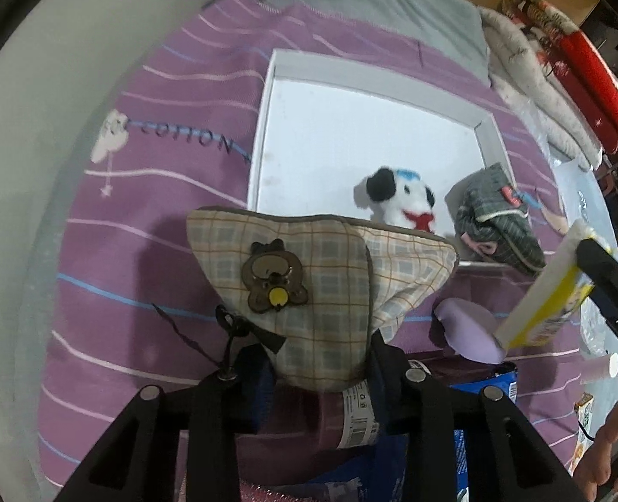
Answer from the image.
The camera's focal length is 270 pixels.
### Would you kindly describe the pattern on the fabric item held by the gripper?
A plaid check pattern

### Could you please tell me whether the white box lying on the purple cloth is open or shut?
Open

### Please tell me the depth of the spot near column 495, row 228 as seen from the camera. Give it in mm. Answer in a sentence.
It's 193 mm away.

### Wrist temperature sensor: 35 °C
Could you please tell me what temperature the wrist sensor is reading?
The wrist temperature sensor reads 35 °C.

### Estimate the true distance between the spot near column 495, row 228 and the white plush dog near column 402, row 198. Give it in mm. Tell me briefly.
Roughly 98 mm in a straight line.

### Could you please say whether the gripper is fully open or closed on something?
Closed on a fabric item

